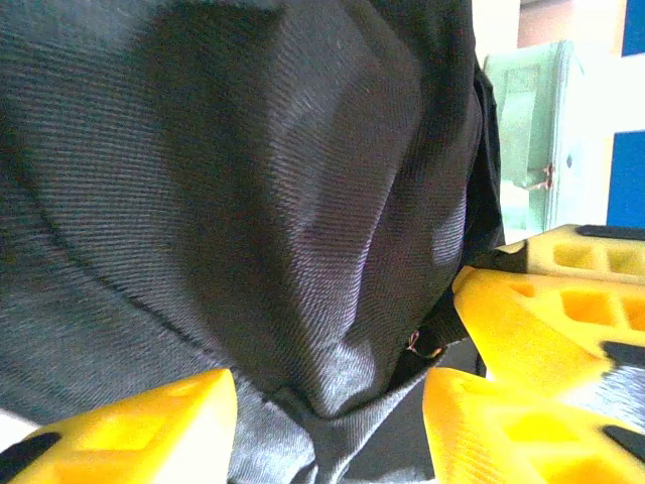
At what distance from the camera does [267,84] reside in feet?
0.250

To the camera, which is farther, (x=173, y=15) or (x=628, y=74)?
(x=628, y=74)

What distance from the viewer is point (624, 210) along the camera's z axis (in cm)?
59.1

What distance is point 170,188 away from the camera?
8.6 centimetres

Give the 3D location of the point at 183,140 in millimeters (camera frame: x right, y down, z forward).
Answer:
(-29, -21, 83)

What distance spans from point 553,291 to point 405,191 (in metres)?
0.047

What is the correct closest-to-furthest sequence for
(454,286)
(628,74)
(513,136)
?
(454,286) → (513,136) → (628,74)

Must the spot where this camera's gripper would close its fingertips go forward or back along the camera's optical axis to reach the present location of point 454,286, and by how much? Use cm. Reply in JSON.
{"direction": "forward", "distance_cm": 2.3}

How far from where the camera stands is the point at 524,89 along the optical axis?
45.4 cm

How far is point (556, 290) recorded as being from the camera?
9.9 cm

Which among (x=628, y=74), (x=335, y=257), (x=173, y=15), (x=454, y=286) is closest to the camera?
(x=173, y=15)

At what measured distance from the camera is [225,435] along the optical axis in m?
0.086

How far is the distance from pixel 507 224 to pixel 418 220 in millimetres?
407

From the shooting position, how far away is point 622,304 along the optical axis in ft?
0.312

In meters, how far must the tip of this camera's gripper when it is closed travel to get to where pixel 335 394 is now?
0.021

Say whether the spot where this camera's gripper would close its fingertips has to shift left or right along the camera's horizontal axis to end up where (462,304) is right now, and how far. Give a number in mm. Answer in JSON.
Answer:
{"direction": "right", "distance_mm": 38}

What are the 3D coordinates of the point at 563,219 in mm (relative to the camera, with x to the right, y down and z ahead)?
(298, -27, 486)

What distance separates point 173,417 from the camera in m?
0.069

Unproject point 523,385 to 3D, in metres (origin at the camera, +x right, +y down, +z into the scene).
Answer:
(0.052, 0.037, 0.102)

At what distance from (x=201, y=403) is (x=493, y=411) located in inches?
2.09

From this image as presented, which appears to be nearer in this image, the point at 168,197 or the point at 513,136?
the point at 168,197

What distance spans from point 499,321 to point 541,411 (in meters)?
0.036

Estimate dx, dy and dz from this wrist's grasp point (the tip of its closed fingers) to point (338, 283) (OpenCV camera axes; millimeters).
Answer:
(2, -24, 5)

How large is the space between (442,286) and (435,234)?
0.021m

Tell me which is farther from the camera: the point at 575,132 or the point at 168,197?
the point at 575,132

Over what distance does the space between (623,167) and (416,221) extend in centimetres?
64.3

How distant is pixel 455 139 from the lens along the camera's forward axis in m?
0.116
